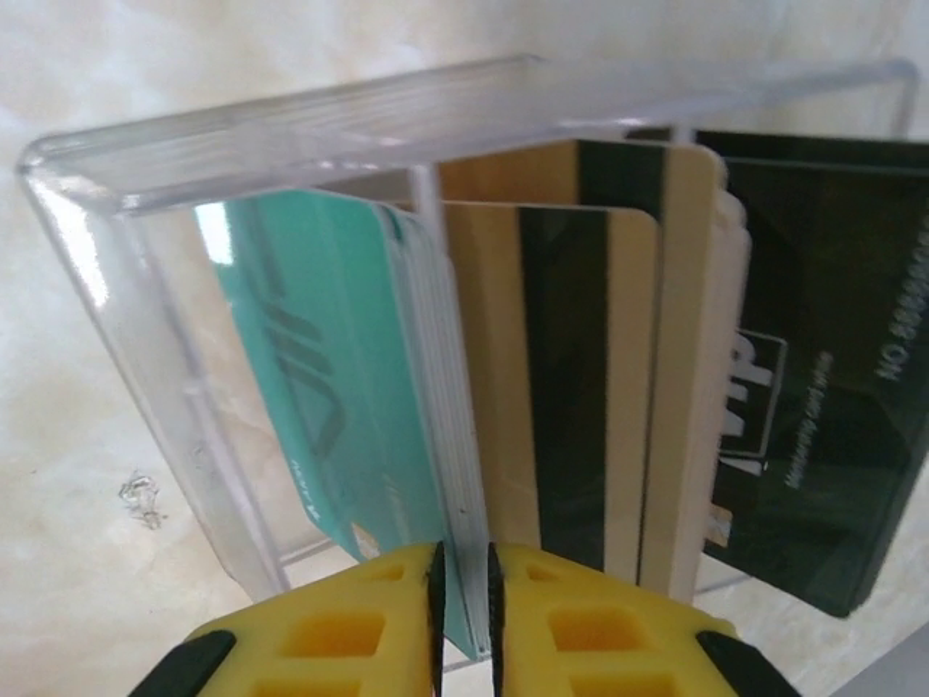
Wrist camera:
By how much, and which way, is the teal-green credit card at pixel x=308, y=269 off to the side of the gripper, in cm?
2.3 centimetres to the left
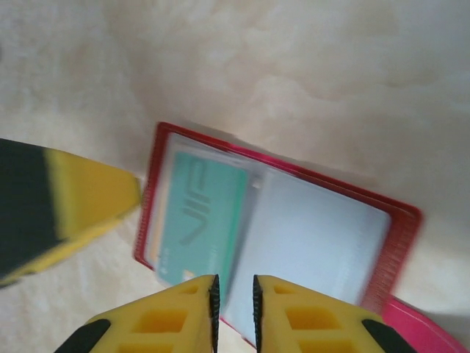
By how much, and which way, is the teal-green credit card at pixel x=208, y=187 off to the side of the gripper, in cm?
1.6 centimetres to the left
